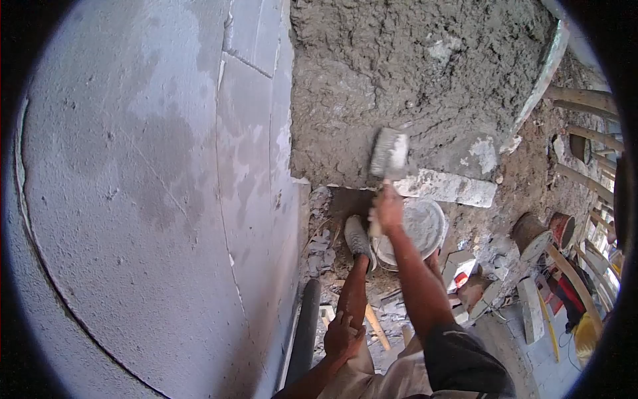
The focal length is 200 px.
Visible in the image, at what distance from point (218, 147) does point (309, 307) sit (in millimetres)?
829

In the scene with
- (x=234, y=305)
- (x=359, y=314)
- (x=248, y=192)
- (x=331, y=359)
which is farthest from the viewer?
(x=359, y=314)

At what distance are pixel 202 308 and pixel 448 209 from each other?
97.4 cm

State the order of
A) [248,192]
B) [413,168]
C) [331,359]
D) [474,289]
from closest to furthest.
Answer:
[248,192] < [331,359] < [413,168] < [474,289]

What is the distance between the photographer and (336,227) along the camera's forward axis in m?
0.937

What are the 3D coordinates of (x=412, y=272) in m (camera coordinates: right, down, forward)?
(0.193, 0.141, 0.366)

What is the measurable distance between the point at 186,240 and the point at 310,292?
877 millimetres

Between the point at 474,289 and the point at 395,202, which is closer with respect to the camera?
the point at 395,202

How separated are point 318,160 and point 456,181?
1.484ft

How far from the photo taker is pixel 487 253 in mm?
883

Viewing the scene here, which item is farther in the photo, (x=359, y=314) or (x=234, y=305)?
(x=359, y=314)

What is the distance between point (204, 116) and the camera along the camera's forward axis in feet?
0.533

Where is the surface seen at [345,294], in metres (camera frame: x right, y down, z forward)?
(0.100, 0.326, 0.672)

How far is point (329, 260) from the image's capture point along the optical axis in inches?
38.92

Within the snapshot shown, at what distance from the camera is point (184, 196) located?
0.151 m

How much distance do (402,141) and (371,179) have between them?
141 mm

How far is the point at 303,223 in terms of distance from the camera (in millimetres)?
907

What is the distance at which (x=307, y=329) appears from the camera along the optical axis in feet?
2.376

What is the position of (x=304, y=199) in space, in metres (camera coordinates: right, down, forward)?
(-0.056, -0.018, 0.869)

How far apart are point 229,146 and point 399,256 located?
39.1 centimetres

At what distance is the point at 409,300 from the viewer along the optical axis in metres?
0.354

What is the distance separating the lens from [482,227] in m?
0.809
